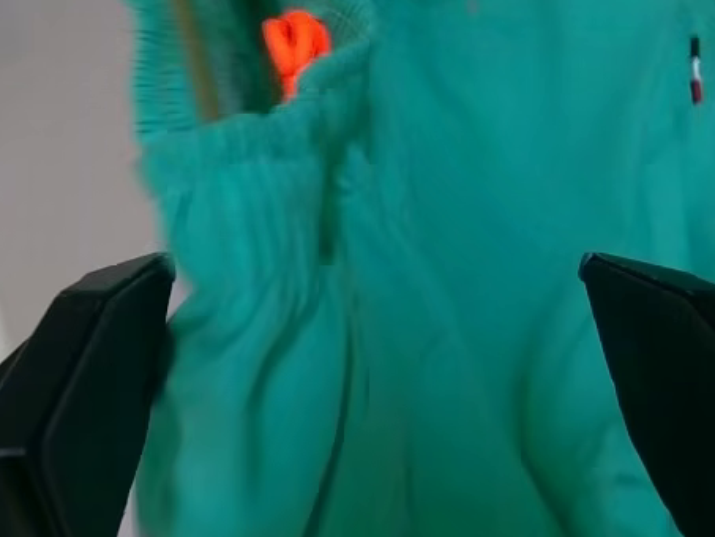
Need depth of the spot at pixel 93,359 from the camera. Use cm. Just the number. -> 7
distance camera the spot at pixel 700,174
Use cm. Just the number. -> 25
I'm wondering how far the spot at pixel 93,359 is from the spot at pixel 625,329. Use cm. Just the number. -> 8
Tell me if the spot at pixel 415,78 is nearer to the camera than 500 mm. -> Yep.
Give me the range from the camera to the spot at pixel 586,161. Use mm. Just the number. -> 272
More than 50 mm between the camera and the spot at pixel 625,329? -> Yep.
